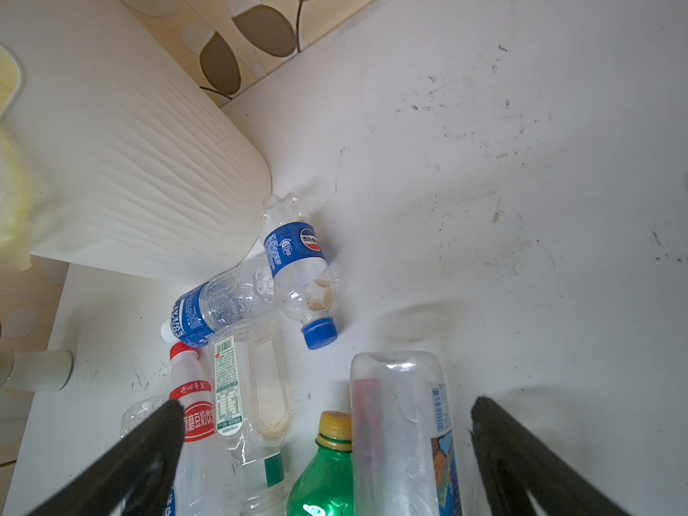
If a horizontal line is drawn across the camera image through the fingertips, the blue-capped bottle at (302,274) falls above it.
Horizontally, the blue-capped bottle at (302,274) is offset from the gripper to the left.
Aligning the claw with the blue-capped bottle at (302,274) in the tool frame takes 23 millimetres to the left and 51 millimetres down.
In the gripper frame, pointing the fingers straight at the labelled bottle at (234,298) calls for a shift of 95 millimetres to the left and 83 millimetres down.
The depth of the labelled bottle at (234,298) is 295 millimetres.
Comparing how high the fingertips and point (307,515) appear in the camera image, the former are higher.
